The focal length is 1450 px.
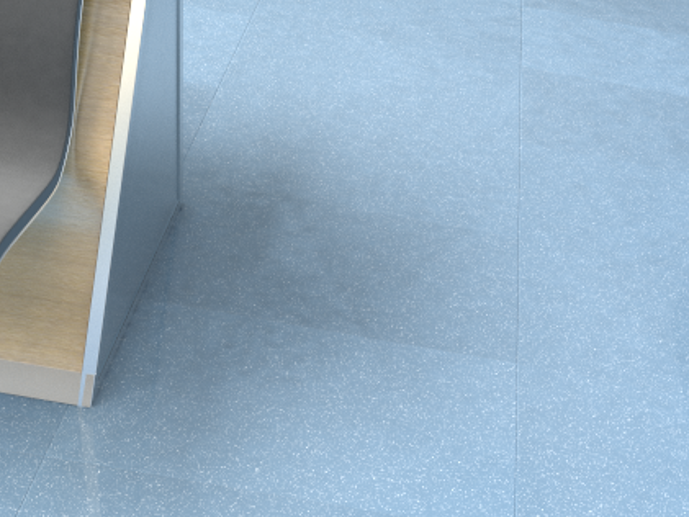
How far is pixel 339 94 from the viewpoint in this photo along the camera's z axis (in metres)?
3.61

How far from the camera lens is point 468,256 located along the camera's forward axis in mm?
2991

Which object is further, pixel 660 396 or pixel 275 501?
pixel 660 396

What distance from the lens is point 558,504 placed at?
2.32 metres

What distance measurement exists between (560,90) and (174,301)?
5.05 feet

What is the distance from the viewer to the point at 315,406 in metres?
2.46

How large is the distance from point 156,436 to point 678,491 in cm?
87

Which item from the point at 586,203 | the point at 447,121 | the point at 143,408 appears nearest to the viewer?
the point at 143,408

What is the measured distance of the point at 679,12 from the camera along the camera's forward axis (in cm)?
454

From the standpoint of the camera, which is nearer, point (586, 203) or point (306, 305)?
point (306, 305)

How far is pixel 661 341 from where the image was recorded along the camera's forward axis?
2802 mm

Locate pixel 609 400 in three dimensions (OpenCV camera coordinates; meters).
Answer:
(0.48, 0.26, 2.60)

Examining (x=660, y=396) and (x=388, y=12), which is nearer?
(x=660, y=396)

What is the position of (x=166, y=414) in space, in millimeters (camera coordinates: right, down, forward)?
(-291, 256, 2391)

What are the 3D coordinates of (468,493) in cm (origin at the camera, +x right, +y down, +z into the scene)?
(20, 38, 231)

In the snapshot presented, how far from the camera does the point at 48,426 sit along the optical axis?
232cm

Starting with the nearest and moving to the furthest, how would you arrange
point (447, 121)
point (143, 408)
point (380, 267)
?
1. point (143, 408)
2. point (380, 267)
3. point (447, 121)

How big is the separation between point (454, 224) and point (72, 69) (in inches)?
43.1

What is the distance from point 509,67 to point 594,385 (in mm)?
1488

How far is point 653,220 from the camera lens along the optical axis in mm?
3254

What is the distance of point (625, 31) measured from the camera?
431 centimetres

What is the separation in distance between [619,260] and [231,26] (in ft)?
4.43

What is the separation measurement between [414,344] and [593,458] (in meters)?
0.42
